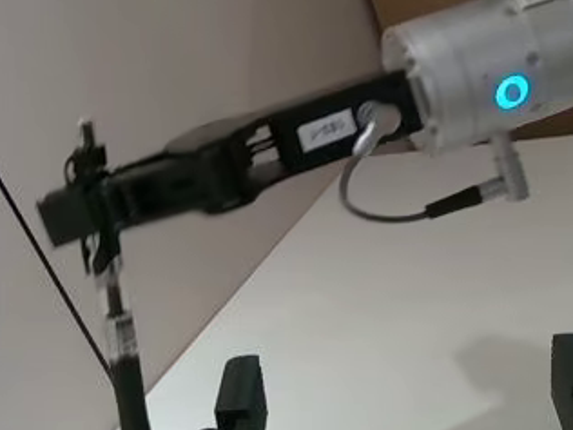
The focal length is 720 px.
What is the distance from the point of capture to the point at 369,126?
26.7cm

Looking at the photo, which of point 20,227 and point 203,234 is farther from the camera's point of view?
point 203,234

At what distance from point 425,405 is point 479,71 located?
0.299 metres

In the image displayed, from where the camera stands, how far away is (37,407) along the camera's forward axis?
0.542 metres

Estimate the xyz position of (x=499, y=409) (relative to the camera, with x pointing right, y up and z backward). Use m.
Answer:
(0.142, -0.129, -0.478)

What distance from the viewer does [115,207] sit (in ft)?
0.802

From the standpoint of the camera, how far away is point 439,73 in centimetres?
26.5

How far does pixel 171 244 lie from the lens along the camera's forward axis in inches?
25.69

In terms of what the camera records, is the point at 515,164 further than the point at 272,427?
No

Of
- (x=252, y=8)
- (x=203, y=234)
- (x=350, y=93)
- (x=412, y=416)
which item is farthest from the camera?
(x=252, y=8)

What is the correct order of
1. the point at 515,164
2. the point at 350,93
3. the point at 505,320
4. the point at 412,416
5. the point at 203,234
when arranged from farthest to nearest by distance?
1. the point at 203,234
2. the point at 505,320
3. the point at 412,416
4. the point at 515,164
5. the point at 350,93

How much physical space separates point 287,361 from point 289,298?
95 millimetres

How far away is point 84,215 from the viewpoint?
24.2 cm

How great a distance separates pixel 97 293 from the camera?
0.585 meters

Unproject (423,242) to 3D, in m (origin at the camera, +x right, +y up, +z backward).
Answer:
(0.134, -0.026, -0.696)

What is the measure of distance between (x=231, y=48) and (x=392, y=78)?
479 mm

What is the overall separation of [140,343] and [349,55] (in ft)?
1.569

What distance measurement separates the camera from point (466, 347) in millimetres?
541

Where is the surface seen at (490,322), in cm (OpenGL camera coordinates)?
(16.0, -8.4, -55.8)

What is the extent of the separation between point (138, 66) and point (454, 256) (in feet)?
1.082

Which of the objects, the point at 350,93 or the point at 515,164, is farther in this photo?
the point at 515,164

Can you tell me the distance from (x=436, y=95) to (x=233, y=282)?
0.476 metres

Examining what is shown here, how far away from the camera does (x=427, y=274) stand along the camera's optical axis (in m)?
0.643
